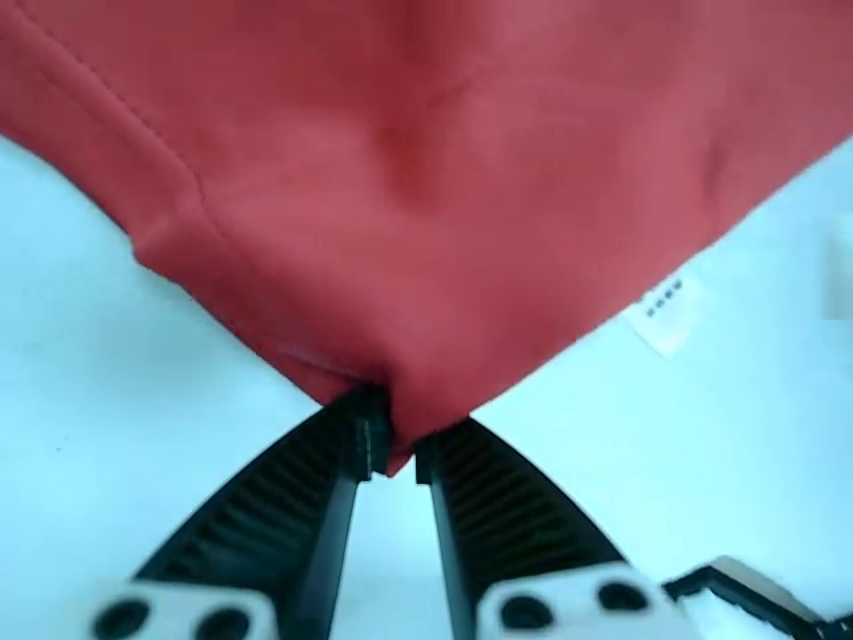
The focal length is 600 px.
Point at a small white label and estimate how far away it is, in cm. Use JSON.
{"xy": [663, 312], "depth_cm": 14.6}
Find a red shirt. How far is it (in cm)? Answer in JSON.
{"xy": [455, 172], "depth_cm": 12.3}
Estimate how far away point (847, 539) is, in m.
0.187
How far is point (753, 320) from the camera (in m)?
0.149
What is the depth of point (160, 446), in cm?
15.7
